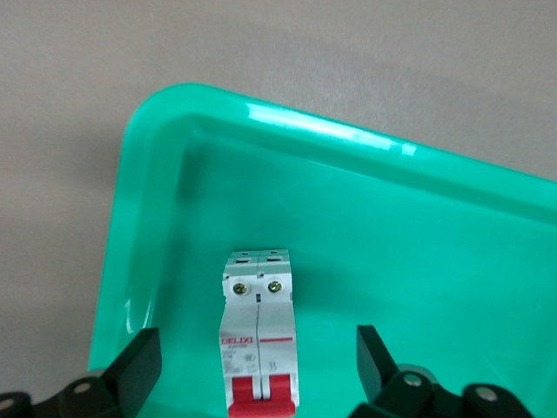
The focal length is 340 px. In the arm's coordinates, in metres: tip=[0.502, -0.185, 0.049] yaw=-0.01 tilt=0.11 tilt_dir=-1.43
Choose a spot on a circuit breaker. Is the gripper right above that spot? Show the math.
Circuit breaker: at (258, 336)
Where the gripper would land: (258, 333)
Gap right in the picture ≈ 0.001 m
Gap up in the picture ≈ 0.004 m
Picture right, in the arm's axes = (cos(yaw), sin(yaw)) = (cos(-0.01), sin(-0.01)) = (1.000, -0.010)
Picture up, in the arm's axes = (-sin(yaw), cos(yaw)) = (0.010, 1.000)
Move = gap right × picture right + gap up × picture up = 0.001 × (1.000, -0.010) + 0.004 × (0.010, 1.000) = (0.001, 0.004) m
New position = tip + move = (0.502, -0.185) + (0.001, 0.004) = (0.503, -0.181) m
Length of the move = √(0.001² + 0.004²) = 0.004 m
Lined up (within 0.02 m)? 0.004 < 0.02, so yes
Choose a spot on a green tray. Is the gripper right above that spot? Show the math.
Green tray: at (392, 262)
Where the gripper would land: (258, 333)
Gap right in the picture ≈ 0.085 m
Gap up in the picture ≈ 0.013 m
Picture right, in the arm's axes = (cos(yaw), sin(yaw)) = (cos(-0.01), sin(-0.01)) = (1.000, -0.010)
Picture up, in the arm's axes = (-sin(yaw), cos(yaw)) = (0.010, 1.000)
Move = gap right × picture right + gap up × picture up = 0.085 × (1.000, -0.010) + 0.013 × (0.010, 1.000) = (0.085, 0.012) m
New position = tip + move = (0.502, -0.185) + (0.085, 0.012) = (0.587, -0.173) m
Length of the move = √(0.085² + 0.012²) = 0.086 m
Lined up (within 0.02 m)? 0.086 ≥ 0.02, so no
